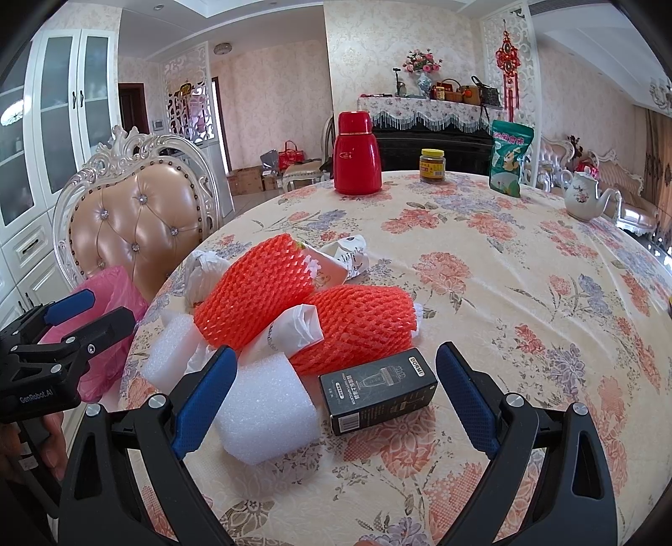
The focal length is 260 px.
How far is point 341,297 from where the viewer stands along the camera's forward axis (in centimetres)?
22.7

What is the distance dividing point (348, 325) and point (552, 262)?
41.6cm

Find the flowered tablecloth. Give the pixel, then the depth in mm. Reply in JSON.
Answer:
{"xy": [504, 336], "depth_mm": 243}

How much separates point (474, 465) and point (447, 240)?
0.38 m

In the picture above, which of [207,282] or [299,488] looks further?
[207,282]

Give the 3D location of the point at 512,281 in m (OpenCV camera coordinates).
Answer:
(0.259, 0.006, 0.322)

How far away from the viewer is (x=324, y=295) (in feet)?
0.79

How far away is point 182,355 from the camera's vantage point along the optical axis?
0.20 metres

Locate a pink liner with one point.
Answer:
(114,294)

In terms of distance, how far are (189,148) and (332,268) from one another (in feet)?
1.87

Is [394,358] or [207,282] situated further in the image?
[207,282]

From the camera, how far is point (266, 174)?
12.151ft

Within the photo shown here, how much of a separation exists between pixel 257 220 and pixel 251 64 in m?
4.10

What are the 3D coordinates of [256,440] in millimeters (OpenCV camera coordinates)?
(-52, 104, 136)

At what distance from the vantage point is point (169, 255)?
0.59 metres

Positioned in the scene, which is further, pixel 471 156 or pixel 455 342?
pixel 471 156

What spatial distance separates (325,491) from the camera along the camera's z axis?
0.14m

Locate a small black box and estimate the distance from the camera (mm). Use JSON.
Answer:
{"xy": [378, 389], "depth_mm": 172}

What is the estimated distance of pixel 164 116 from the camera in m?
2.37

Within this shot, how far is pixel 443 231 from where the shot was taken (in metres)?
0.47
